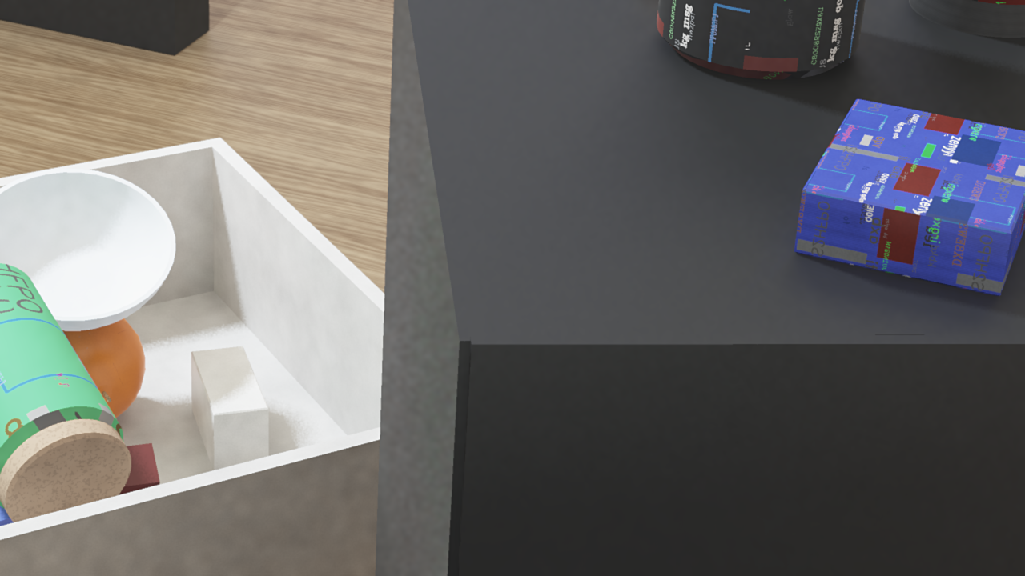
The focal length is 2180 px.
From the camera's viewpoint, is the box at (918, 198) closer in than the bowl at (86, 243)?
Yep.
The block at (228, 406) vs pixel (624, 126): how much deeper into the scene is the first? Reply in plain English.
Just about 54.7 centimetres.
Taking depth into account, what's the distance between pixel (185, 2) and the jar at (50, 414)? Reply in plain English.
318.5 centimetres or so.
